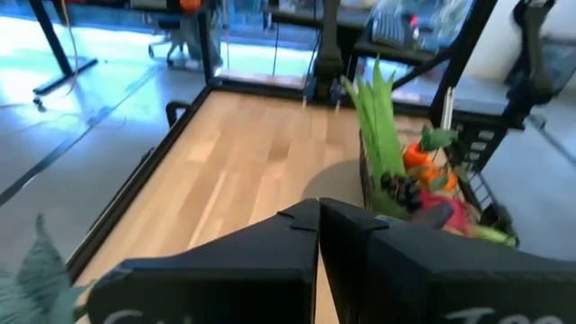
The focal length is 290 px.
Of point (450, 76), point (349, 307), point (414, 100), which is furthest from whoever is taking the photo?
point (414, 100)

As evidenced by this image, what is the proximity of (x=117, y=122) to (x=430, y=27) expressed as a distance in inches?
88.53

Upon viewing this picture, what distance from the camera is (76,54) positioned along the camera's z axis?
2.821m

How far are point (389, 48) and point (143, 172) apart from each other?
1.049 meters

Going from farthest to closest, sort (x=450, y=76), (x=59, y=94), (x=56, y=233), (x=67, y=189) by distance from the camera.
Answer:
(x=59, y=94) > (x=67, y=189) > (x=56, y=233) > (x=450, y=76)

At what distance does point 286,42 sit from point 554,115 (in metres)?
2.759

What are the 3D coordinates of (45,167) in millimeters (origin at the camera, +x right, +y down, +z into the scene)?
(-1595, 17, 1876)

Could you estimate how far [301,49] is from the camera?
3008 millimetres

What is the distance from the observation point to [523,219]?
1.741 metres

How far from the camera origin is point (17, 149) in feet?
6.297

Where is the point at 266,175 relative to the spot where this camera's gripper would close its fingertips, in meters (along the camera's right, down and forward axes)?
(-0.065, 0.006, 0.571)

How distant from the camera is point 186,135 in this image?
0.773 meters

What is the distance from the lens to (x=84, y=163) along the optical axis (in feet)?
6.339

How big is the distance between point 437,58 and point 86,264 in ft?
3.158

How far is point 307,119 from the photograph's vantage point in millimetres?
883

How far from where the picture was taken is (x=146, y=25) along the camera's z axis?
10.856 ft

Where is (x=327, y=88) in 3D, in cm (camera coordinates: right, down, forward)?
(11.8, -24.5, 93.2)

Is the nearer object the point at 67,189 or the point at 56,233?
the point at 56,233

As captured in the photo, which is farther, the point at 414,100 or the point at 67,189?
the point at 67,189

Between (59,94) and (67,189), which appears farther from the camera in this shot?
(59,94)

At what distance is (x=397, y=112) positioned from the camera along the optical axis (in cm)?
94.3

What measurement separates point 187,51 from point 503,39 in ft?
10.744

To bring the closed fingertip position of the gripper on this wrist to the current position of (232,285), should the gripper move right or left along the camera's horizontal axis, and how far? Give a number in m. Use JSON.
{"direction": "left", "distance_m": 0.017}

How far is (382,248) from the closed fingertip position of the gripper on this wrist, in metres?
0.051

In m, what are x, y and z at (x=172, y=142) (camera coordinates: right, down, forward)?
(-0.299, -0.057, 0.738)

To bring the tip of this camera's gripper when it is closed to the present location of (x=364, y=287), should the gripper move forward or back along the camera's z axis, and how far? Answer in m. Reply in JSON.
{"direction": "back", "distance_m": 0.048}

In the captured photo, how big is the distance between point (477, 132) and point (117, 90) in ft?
8.986
